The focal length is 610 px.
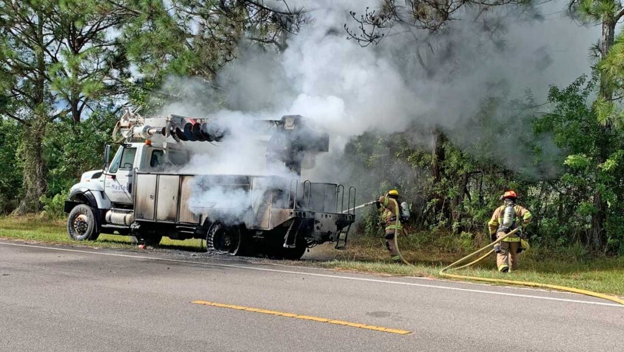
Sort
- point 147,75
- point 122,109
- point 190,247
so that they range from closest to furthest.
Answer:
point 190,247, point 147,75, point 122,109

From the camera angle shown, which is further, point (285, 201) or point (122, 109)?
point (122, 109)

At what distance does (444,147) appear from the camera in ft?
51.3

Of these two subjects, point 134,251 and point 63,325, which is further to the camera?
point 134,251

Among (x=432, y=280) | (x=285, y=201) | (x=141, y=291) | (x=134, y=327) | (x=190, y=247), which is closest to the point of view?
(x=134, y=327)

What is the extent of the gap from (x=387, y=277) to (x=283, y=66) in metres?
7.22

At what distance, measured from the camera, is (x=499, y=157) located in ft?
47.6

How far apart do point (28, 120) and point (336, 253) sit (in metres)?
17.7

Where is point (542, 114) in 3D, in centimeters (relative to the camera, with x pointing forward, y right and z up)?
(1381, 520, 138)

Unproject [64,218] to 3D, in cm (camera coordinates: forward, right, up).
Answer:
(2388, -967, -164)

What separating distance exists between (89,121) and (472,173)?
15.3 m

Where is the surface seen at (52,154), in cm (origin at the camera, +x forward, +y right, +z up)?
(2550, -1081, 89)

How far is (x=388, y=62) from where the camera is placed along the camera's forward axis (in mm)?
13414

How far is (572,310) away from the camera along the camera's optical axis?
6.85m

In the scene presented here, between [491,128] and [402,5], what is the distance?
3.67 m

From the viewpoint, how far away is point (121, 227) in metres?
14.6

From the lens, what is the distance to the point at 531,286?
8.90 metres

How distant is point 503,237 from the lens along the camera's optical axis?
35.7ft

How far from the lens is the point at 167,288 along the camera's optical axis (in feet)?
26.1

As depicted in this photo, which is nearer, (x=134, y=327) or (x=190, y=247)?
(x=134, y=327)

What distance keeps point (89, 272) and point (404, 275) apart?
4973 mm

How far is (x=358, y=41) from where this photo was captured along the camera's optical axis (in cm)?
1319

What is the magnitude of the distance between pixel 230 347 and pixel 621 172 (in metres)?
10.8
